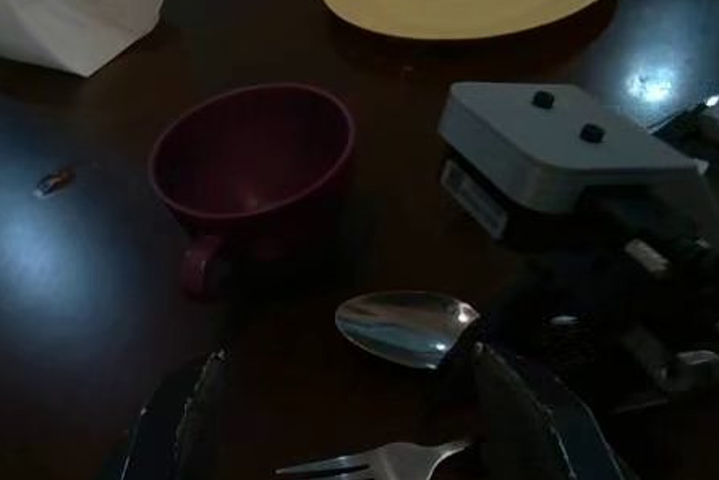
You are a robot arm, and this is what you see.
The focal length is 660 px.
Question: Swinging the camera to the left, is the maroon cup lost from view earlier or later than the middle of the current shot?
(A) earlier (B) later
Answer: B

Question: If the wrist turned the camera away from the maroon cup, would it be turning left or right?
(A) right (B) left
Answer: A

